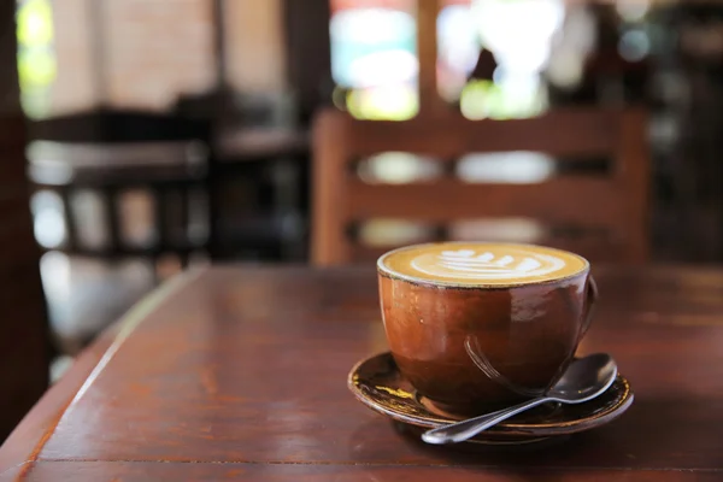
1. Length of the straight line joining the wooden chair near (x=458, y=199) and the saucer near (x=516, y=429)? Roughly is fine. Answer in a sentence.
In the real scene, the wooden chair near (x=458, y=199) and the saucer near (x=516, y=429) are separated by 28 in, point to point.
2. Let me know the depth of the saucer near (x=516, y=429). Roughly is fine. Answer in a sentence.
Looking through the camera, the saucer near (x=516, y=429) is about 23 in away.
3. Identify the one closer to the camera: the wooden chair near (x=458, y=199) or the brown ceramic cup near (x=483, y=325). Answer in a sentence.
Out of the wooden chair near (x=458, y=199) and the brown ceramic cup near (x=483, y=325), closest to the camera is the brown ceramic cup.
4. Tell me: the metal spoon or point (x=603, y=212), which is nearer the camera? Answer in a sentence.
When the metal spoon and point (x=603, y=212) are compared by distance to the camera, the closer is the metal spoon.
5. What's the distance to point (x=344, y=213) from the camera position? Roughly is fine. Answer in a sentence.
The depth of point (x=344, y=213) is 51 in.
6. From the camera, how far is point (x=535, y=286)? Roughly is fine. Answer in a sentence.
Along the camera's viewing axis, point (x=535, y=286) is 23 in out.
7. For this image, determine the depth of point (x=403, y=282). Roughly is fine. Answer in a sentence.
Seen from the camera, point (x=403, y=282) lies at a depth of 24 in.
